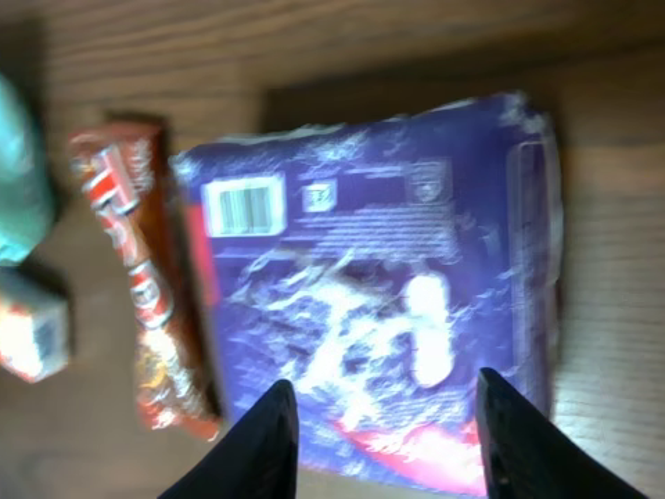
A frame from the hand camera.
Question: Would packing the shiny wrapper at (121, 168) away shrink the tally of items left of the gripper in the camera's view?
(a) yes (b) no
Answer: (a)

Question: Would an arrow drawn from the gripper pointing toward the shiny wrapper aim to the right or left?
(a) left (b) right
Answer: (a)

